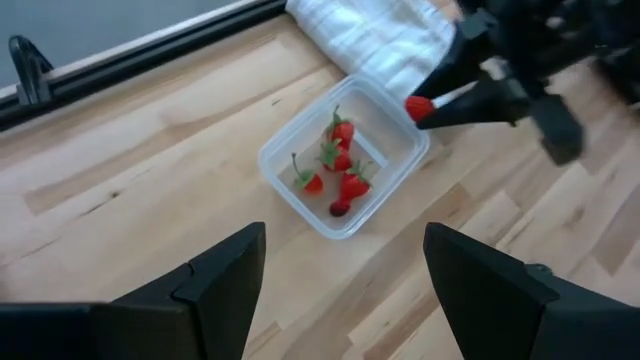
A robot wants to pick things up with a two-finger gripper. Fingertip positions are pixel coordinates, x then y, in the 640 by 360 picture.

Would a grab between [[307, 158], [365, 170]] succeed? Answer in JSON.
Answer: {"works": true}

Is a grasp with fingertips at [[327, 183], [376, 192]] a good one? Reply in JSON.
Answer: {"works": true}

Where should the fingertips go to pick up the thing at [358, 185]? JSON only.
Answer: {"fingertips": [[324, 180], [357, 153]]}

